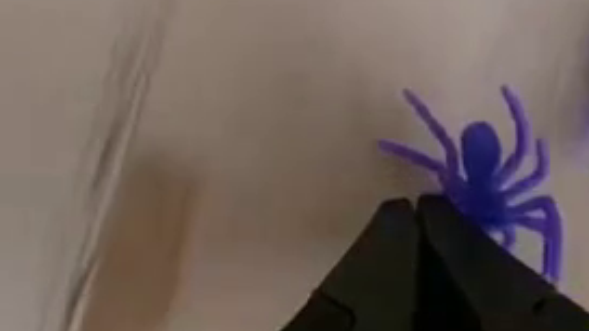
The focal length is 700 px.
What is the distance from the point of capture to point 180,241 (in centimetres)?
11.0

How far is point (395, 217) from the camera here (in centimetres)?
9.7

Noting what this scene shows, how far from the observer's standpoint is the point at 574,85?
10.2 centimetres

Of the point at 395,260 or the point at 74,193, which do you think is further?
the point at 74,193

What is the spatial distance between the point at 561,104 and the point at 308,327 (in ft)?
0.190

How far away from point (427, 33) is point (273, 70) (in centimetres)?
2.4

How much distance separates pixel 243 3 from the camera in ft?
0.349

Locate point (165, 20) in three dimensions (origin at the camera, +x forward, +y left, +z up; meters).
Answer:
(0.108, 0.019, 0.022)

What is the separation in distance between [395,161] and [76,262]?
0.051 metres

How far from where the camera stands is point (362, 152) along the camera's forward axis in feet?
0.349

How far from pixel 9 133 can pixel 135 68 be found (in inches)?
0.87

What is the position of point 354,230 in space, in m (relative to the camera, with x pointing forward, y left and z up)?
(0.108, -0.009, -0.010)

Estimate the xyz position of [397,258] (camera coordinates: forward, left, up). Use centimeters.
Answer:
(8.3, -1.2, -1.1)

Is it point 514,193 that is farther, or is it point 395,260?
point 514,193

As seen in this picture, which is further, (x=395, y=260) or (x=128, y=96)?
(x=128, y=96)

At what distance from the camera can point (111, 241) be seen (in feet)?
0.366

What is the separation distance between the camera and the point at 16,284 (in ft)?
0.373

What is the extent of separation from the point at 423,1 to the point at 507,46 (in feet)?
0.048

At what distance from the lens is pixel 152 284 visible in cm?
11.2

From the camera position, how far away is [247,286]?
11.0cm
